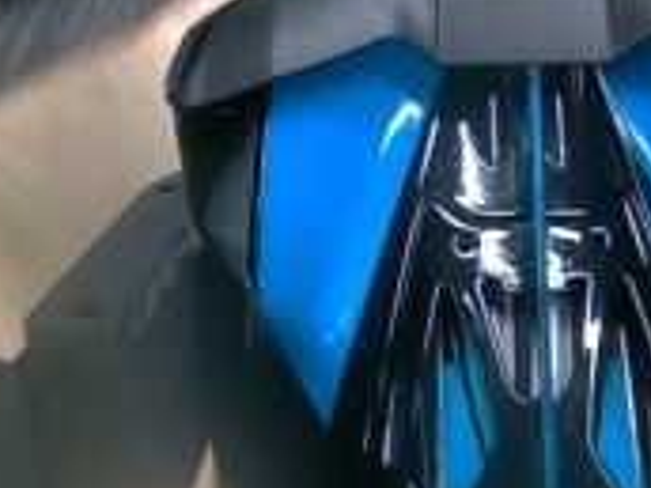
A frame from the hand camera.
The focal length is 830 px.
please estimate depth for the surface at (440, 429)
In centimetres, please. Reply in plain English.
It's about 8 cm away.
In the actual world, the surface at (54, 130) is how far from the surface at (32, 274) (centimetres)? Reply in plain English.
About 4 cm, straight-line.
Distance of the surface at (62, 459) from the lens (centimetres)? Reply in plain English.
Looks like 7 cm.
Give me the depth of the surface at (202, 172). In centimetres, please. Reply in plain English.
The camera is 8 cm from the surface at (202, 172).
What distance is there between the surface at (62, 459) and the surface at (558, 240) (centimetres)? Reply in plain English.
Approximately 4 cm.
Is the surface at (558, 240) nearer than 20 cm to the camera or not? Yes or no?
yes
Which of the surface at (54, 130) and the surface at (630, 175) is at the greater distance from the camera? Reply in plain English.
Farther: the surface at (54, 130)
